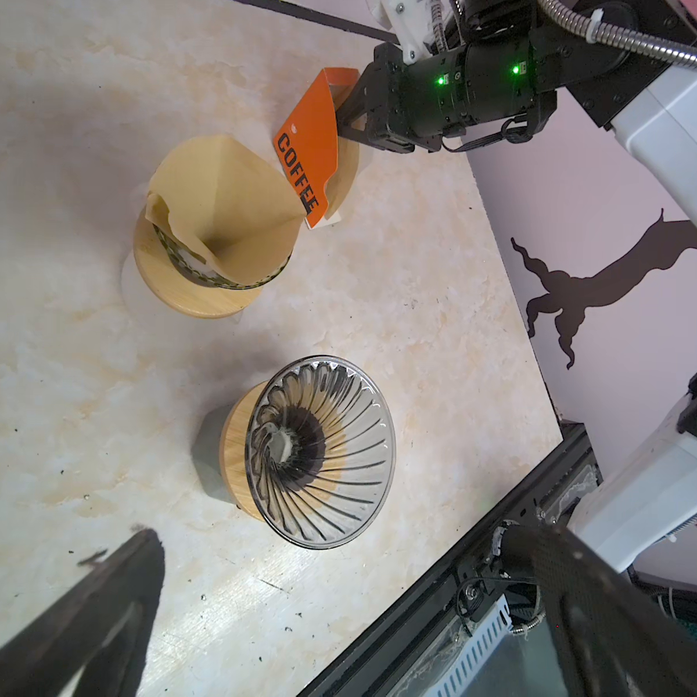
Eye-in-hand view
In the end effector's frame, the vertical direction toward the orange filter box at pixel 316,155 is up.
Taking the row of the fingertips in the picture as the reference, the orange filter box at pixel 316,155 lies above it.
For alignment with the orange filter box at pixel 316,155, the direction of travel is left.
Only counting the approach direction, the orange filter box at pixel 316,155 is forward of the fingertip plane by 406 mm.
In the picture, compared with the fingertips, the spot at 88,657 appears lower.
